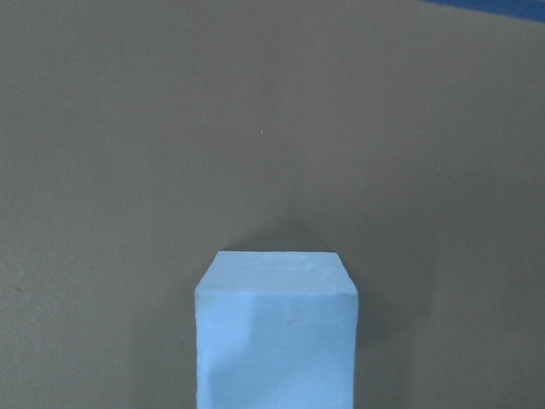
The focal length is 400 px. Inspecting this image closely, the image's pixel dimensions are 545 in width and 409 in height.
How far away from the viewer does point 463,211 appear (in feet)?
0.666

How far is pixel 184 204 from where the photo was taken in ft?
0.676

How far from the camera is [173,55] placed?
19.5 cm

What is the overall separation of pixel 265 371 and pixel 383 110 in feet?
0.439

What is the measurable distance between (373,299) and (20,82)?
214mm

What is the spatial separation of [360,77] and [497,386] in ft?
0.601

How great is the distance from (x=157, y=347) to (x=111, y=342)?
0.083 feet

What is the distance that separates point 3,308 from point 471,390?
0.262 meters

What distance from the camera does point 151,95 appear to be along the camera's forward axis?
19.8cm

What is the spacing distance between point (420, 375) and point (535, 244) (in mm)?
93

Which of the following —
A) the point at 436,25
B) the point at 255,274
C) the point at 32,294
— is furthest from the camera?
the point at 32,294

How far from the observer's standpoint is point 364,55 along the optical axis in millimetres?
193

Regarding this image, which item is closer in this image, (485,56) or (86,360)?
(485,56)

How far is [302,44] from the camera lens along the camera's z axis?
193 mm

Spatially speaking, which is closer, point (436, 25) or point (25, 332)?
point (436, 25)

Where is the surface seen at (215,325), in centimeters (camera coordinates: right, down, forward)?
(-2.0, 4.1, 13.7)

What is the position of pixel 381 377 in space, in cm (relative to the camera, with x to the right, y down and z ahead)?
(6.0, 9.4, 21.7)

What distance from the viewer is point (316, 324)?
0.136 meters

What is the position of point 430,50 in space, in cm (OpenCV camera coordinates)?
(7.7, -7.6, 19.2)

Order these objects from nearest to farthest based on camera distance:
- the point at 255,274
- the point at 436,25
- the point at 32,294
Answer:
the point at 255,274 → the point at 436,25 → the point at 32,294

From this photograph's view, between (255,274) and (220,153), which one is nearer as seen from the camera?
(255,274)

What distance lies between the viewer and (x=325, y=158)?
20.1 cm

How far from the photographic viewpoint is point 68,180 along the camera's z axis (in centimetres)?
20.6
